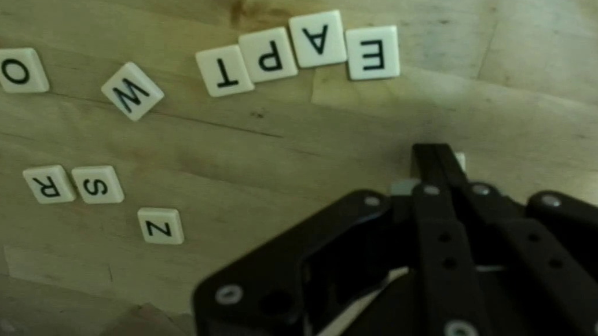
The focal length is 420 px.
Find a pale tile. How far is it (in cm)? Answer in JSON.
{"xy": [15, 62], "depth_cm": 17.2}
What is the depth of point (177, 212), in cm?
20.1
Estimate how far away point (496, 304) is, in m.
0.085
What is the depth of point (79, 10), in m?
0.164
